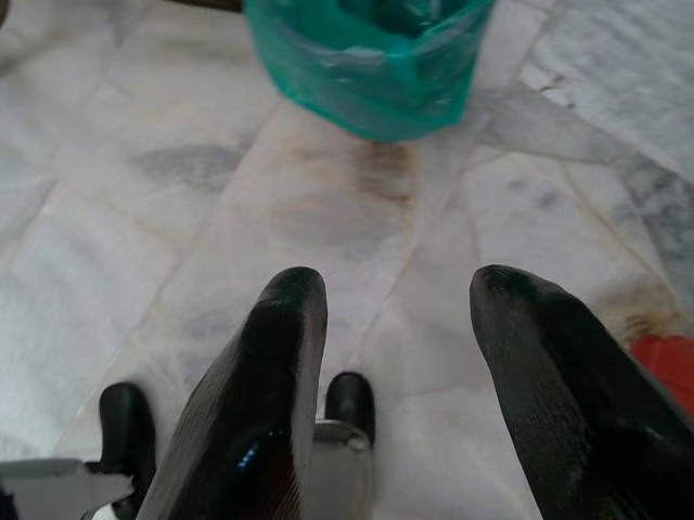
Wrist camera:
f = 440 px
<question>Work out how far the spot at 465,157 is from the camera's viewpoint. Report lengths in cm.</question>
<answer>68.7 centimeters or so.</answer>
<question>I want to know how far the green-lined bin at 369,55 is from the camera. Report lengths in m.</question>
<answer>0.426 meters from the camera.</answer>
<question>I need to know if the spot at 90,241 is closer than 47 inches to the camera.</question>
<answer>yes</answer>
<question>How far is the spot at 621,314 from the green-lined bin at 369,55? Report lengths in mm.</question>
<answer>It comes to 516 millimeters.</answer>
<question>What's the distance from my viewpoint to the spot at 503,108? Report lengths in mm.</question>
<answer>About 700 millimeters.</answer>
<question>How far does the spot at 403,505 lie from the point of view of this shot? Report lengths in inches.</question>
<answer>Approximately 24.0 inches.</answer>
